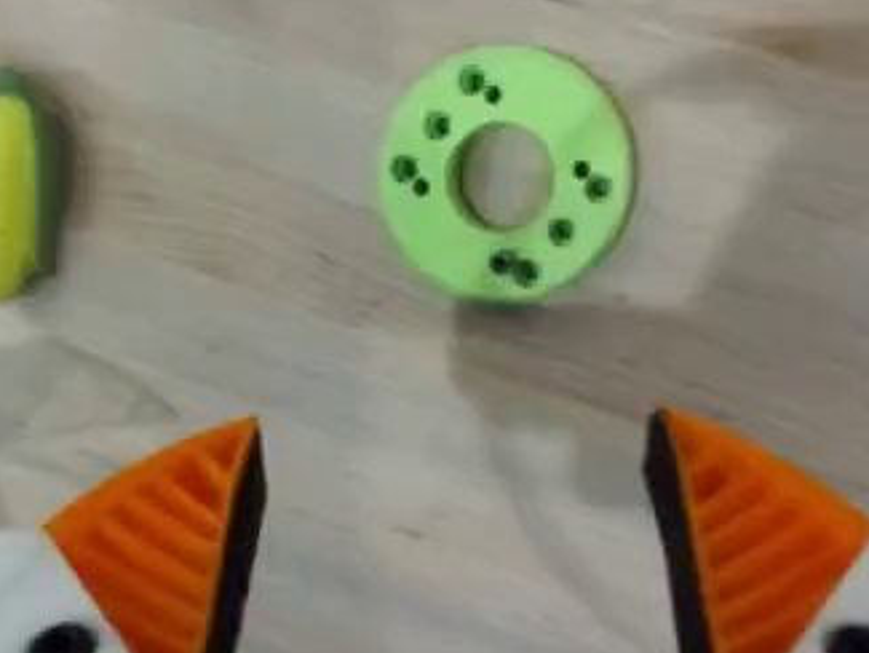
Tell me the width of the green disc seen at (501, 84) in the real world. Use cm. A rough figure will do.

9cm.

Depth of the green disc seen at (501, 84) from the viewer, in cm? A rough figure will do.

33cm.

